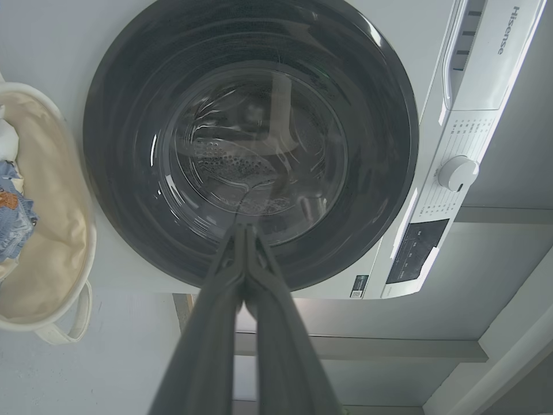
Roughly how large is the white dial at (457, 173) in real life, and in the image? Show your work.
Actual size ≈ 5.5 cm
Edges: (449, 189), (467, 157)
Size in the image = √((467 − 449)² + (189 − 157)²) = 37 px
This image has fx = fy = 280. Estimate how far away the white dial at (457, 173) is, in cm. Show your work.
Depth = focal length × actual size ÷ size in the image = 280 × 5.5 ÷ 37 = 41.6 cm
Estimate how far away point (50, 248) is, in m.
0.466
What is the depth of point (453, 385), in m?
2.613
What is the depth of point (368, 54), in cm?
33.7
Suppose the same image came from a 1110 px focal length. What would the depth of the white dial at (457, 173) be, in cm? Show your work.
Depth = focal length × actual size ÷ size in the image = 1110 × 5.5 ÷ 37 = 165.0 cm
